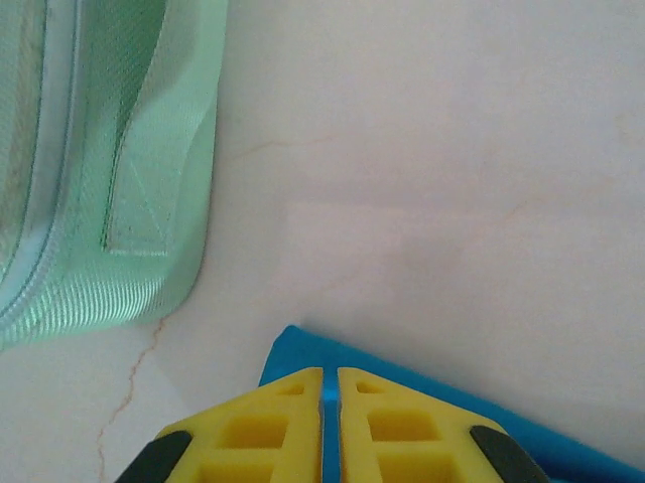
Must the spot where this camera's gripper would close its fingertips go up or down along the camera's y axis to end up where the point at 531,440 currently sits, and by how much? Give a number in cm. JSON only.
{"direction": "down", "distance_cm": 3.4}

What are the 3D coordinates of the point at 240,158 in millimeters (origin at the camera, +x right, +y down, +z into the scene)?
(-36, -36, 174)

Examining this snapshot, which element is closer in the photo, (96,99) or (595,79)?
(96,99)

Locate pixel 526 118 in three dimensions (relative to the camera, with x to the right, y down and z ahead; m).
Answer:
(0.076, -0.046, 0.148)

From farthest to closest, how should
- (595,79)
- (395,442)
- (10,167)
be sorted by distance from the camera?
(595,79) → (10,167) → (395,442)

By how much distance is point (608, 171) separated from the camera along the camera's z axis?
141 millimetres

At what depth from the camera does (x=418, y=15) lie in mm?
159

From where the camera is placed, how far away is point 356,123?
0.163 m

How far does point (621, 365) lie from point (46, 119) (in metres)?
0.188

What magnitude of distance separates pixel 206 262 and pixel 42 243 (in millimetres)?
83

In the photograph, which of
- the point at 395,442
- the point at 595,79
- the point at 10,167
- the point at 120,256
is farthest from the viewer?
the point at 595,79

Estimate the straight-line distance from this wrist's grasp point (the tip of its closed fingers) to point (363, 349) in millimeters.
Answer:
65

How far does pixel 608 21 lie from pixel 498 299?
0.109m

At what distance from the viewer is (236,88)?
175mm

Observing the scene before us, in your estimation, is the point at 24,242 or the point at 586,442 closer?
the point at 24,242

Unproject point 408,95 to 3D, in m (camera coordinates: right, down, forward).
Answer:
(0.034, -0.059, 0.158)

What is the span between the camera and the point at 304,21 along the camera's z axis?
6.70 inches

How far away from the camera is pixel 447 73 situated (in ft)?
0.510

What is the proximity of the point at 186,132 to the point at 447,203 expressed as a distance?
10.1 centimetres

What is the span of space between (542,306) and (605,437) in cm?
4.8

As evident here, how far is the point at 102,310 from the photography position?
13.0 centimetres

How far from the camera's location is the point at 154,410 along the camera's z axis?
0.176 metres

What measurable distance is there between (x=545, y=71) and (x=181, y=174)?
0.141 meters

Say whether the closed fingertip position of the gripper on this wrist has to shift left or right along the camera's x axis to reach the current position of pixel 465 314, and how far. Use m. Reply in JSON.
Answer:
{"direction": "right", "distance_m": 0.052}

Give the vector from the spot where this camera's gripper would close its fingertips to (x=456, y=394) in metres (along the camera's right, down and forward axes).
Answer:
(0.047, 0.022, 0.051)

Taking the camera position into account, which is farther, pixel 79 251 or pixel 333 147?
pixel 333 147

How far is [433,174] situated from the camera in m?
0.154
